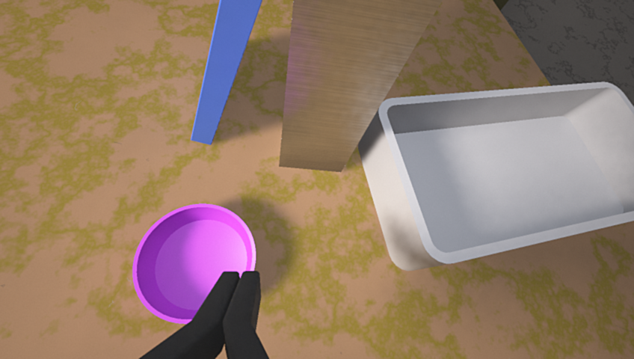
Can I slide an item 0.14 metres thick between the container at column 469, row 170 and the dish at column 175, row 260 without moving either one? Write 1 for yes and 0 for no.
0
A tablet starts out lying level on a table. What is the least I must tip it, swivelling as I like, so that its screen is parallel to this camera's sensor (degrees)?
about 24°
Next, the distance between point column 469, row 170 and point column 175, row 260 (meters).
about 0.24 metres
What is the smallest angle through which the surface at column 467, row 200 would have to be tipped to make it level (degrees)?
about 0°
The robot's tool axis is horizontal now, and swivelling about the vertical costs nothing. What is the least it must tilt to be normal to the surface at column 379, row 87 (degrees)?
about 0°
